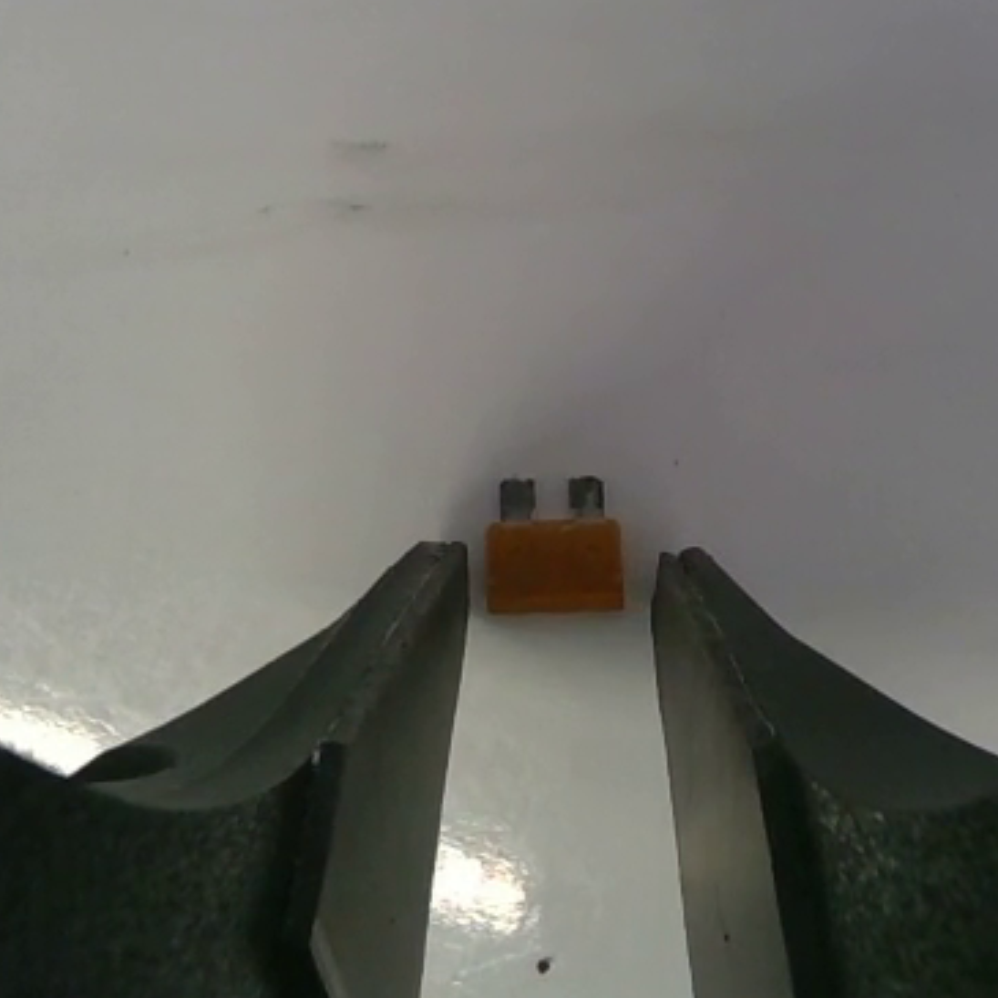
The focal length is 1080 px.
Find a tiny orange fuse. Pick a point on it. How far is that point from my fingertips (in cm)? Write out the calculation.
Where the fingertips would meet: pixel (538, 569), depth ≈ 14.9 cm
Tiny orange fuse: pixel (550, 567), depth ≈ 14.7 cm
Forward = object depth − fingertip depth = 14.7 − 14.9 = -0.2 cm
Right of the fingertips ≈ 0.2 cm
Down from the fingertips ≈ 0.0 cm
Straight-line distance = √(forward² + right² + down²) = √((-0.2)² + 0.2² + 0.0²) = 0.3 cm
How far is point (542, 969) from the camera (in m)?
0.16
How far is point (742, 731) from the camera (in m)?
0.08
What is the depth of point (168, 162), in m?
0.14
